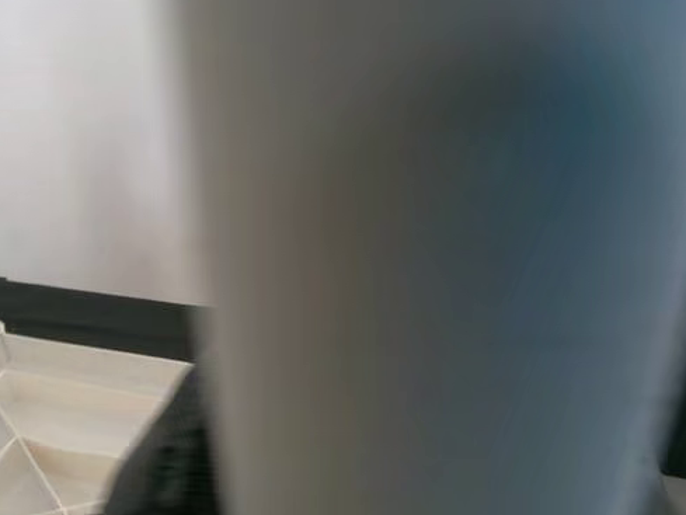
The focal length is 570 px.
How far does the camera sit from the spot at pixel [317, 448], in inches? That's 2.4 inches.
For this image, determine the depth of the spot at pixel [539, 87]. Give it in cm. Maybe 5.0 centimetres.
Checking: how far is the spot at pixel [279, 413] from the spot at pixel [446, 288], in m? Close to 0.023 metres.
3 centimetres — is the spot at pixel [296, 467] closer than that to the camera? Nope
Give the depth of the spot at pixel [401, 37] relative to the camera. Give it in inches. That's 1.9 inches.
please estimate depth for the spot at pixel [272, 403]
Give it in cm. 6.2 centimetres from the camera.
